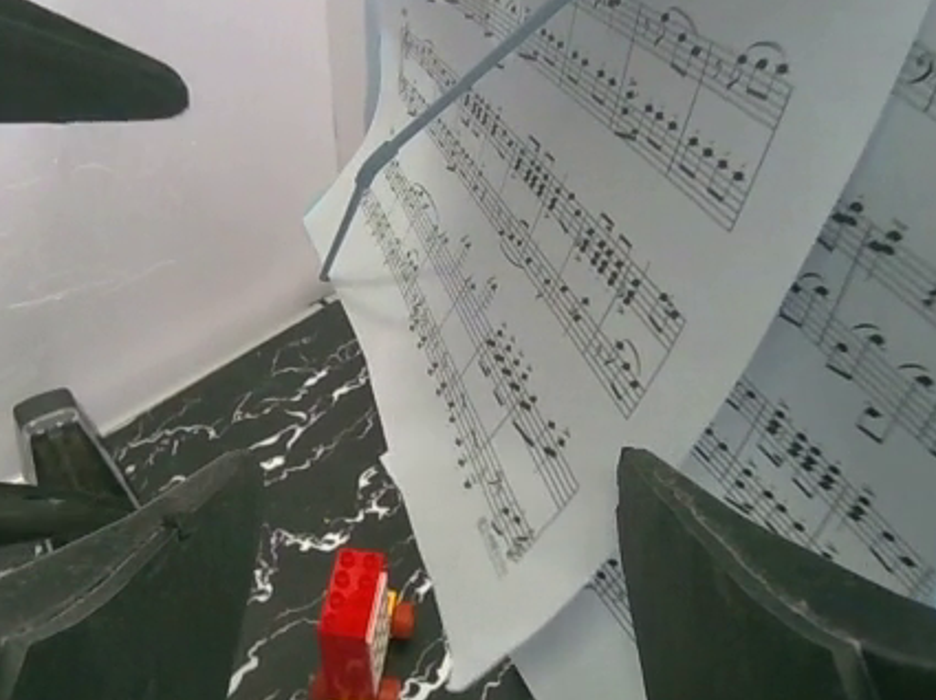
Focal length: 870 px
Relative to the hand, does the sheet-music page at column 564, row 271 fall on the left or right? Right.
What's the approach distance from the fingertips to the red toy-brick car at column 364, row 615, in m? Approx. 0.153 m.
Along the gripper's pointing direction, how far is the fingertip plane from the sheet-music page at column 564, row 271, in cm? Approx. 5.3 cm.
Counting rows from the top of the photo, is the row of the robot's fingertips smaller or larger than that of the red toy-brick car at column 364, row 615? Smaller.
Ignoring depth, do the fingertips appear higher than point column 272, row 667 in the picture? Yes.
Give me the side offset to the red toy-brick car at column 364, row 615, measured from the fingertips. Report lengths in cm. 5.1 cm to the left.
